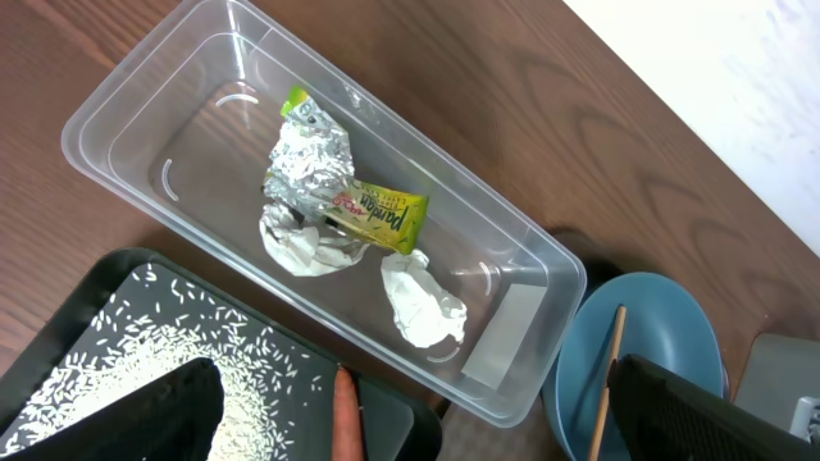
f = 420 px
Distance from the claw tips to the yellow-green wrapper is estimated at 9.1 inches.
